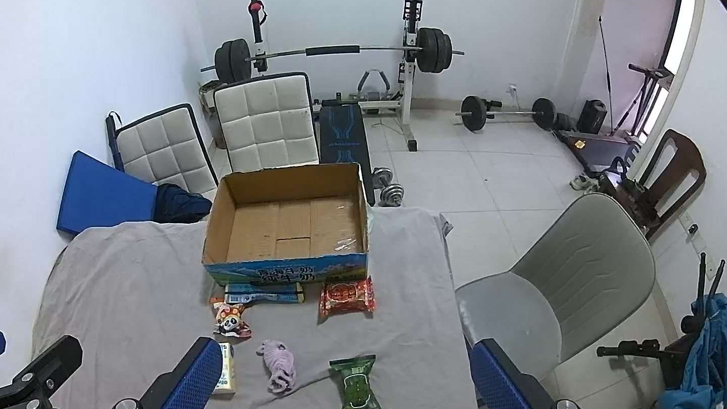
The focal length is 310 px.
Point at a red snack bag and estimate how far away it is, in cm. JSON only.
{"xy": [346, 296], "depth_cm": 60.6}
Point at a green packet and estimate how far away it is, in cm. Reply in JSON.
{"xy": [356, 391], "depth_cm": 48.9}
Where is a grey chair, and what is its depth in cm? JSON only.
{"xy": [560, 284], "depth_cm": 82.7}
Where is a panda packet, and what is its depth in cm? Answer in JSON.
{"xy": [231, 317], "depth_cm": 58.1}
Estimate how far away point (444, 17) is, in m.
1.655
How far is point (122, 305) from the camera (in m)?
0.615
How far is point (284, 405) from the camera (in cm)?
50.9
